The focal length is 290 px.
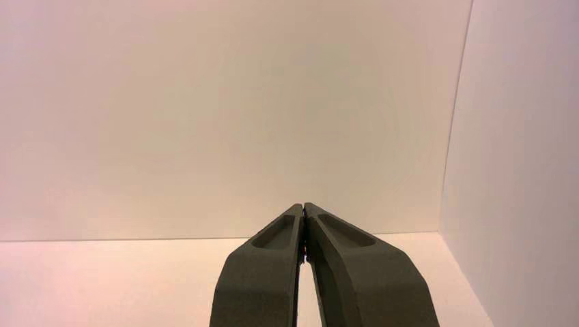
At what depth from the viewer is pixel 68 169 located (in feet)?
2.107

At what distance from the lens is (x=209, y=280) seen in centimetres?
57.6

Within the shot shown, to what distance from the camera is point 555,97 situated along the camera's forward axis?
0.352 m

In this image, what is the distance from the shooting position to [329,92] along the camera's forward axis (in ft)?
1.771

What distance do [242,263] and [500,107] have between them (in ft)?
1.676

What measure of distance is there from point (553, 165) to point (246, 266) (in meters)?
0.446

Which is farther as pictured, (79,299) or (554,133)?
(79,299)

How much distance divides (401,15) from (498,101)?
0.700ft

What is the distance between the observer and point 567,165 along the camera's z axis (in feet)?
1.122

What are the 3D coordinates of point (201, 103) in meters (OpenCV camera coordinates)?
(-0.162, -0.119, 0.561)

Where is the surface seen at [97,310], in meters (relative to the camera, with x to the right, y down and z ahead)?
(-0.345, 0.270, 0.530)

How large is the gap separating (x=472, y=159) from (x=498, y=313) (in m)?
0.254

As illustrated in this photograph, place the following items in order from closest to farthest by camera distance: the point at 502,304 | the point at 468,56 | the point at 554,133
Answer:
the point at 554,133 < the point at 502,304 < the point at 468,56

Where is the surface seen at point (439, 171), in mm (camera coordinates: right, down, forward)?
(318, 13, 596)

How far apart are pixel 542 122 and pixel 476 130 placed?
0.129m

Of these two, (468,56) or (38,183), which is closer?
(468,56)

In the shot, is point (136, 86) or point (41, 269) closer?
point (136, 86)

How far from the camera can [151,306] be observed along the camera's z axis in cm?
53.1

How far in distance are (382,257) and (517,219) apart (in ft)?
1.514

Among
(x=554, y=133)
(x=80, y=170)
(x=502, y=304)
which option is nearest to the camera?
(x=554, y=133)

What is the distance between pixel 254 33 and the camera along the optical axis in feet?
1.663

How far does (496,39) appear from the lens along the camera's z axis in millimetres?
445

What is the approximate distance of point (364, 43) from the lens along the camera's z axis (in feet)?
1.674
